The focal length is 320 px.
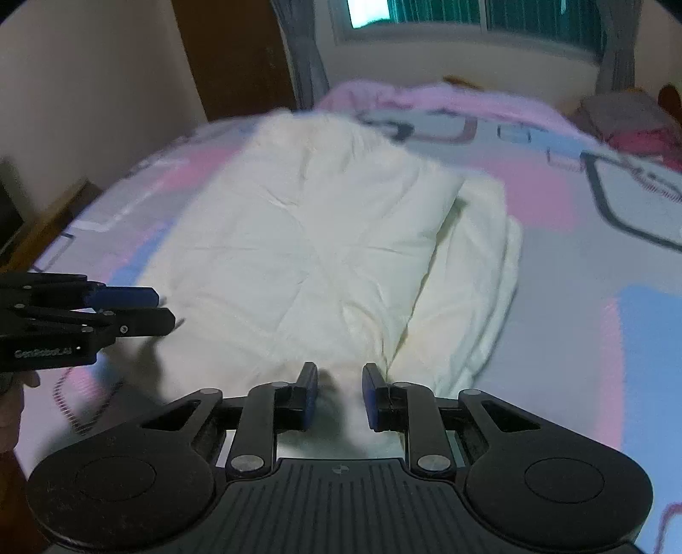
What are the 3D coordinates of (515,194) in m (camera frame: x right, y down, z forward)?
(0.183, -0.107, 0.294)

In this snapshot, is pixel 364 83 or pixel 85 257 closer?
pixel 85 257

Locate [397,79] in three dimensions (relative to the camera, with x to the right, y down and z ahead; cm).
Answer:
(31.5, -127.5, 155.5)

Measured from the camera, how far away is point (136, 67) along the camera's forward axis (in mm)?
1397

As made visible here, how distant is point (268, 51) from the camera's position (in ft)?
5.144

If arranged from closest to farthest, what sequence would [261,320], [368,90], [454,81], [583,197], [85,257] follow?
[261,320]
[583,197]
[85,257]
[368,90]
[454,81]

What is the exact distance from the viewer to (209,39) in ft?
5.066

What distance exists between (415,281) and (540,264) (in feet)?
0.415

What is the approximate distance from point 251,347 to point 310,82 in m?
1.949

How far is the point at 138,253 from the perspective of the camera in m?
0.307

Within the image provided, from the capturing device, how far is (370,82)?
41.23 inches

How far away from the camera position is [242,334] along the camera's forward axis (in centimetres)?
18.4

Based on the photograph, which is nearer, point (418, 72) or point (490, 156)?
point (490, 156)

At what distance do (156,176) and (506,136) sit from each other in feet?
1.974

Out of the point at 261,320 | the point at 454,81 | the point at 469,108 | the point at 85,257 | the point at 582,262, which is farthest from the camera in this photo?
the point at 454,81

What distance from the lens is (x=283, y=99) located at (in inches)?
71.21

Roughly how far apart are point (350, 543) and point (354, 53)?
2.101 m

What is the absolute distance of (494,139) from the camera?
40.7cm

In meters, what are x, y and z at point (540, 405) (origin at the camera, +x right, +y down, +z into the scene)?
(0.114, 0.065, 0.151)

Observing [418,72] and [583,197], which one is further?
[418,72]

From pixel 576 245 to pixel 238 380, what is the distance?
0.959ft

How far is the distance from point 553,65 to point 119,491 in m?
2.111

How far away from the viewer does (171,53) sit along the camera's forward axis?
1592 millimetres
